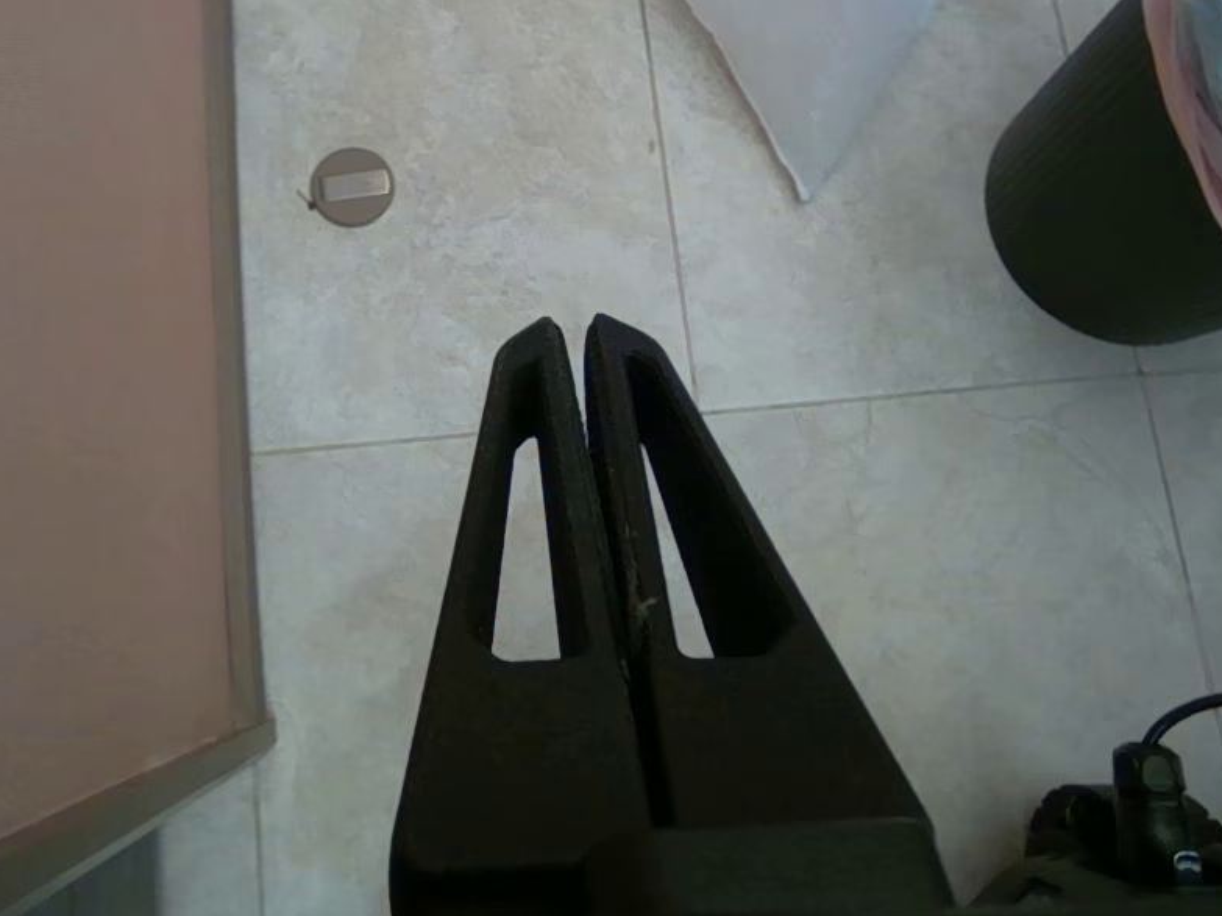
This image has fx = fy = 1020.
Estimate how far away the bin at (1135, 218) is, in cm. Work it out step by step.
Actual span ≈ 19.0 cm
Endpoints: (1043, 86), (1215, 331)
Apparent span = √((1215 - 1043)² + (331 - 86)²) = 299 px
Depth = focal length · actual span / apparent span = 1020 · 19.0 / 299 = 64.8 cm
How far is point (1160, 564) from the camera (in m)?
0.662
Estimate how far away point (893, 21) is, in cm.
63.1
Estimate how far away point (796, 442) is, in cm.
67.6
